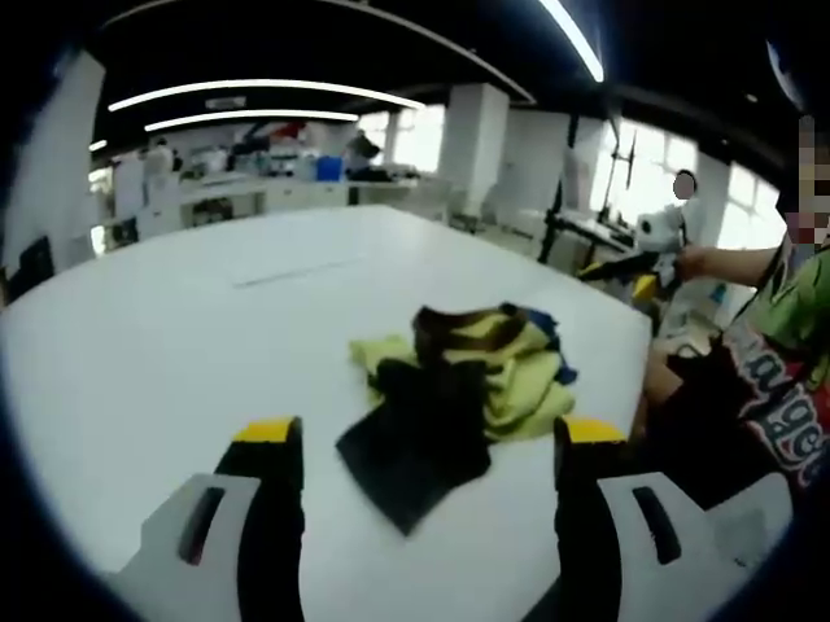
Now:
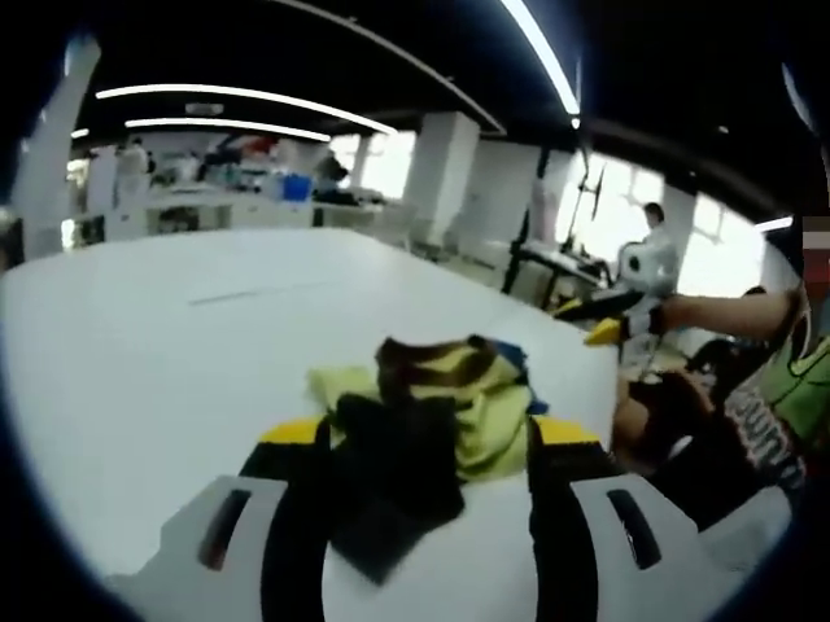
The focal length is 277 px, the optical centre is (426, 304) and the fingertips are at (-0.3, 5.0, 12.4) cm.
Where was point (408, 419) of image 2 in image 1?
[440, 382]
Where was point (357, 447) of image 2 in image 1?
[394, 407]
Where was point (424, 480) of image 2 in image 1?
[454, 438]
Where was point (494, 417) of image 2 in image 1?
[523, 381]
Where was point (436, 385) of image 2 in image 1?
[468, 350]
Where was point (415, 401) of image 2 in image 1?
[449, 364]
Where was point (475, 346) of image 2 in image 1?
[507, 313]
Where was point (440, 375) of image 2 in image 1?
[472, 340]
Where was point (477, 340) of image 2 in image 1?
[509, 307]
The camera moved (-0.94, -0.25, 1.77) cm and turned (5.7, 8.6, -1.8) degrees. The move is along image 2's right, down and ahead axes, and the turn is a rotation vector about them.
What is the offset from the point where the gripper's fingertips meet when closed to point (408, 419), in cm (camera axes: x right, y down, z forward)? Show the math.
Match in image 1: (440, 382)
Lens distortion: too large to triangulate
Estimated depth ≈ 18.8 cm
Right of the camera ≈ -1.3 cm
Down from the camera ≈ 8.4 cm
Offset = (right, down, depth) − fingertips = (-1.3, 8.4, 18.8) − (-0.3, 5.0, 12.4) = (-1.0, 3.4, 6.4) cm
Would closing now pinch that exact spot? no
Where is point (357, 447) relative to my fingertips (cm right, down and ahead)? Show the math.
Match in image 1: (394, 407)
Lens distortion: too large to triangulate
Estimated depth ≈ 18.1 cm
Right of the camera ≈ -5.2 cm
Down from the camera ≈ 10.7 cm
Offset = (right, down, depth) − fingertips = (-5.2, 10.7, 18.1) − (-0.3, 5.0, 12.4) = (-4.9, 5.7, 5.7) cm
Would closing now pinch that exact spot? no
